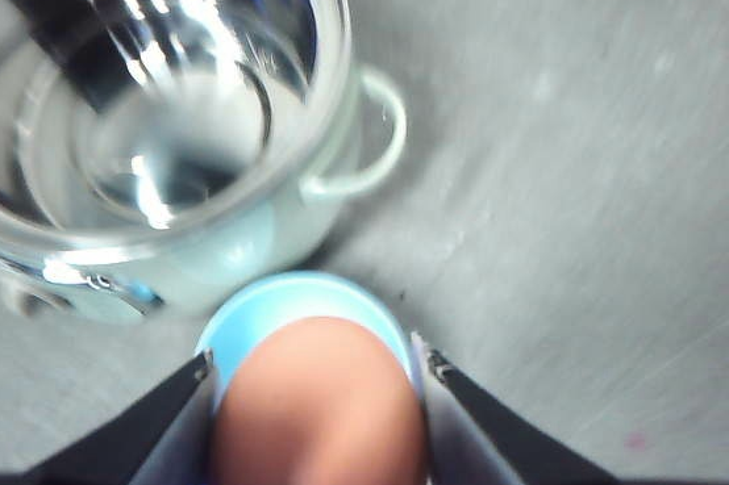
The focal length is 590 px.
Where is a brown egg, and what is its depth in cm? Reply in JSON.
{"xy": [317, 435], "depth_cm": 9.9}
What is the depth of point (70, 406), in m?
0.379
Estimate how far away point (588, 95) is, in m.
0.430
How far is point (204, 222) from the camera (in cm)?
26.9
